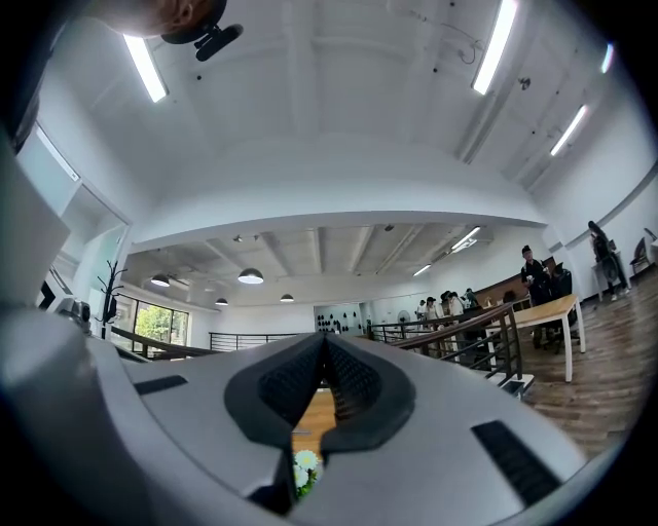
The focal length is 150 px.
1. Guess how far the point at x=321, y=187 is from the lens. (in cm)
165.4 centimeters
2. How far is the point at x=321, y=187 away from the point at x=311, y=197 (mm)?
199 millimeters
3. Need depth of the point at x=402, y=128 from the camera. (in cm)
196.7 centimeters
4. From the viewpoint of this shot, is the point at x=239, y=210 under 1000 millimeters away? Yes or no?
No
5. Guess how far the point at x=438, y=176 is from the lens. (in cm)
188.8 centimeters
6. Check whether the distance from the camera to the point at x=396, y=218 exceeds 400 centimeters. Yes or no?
No
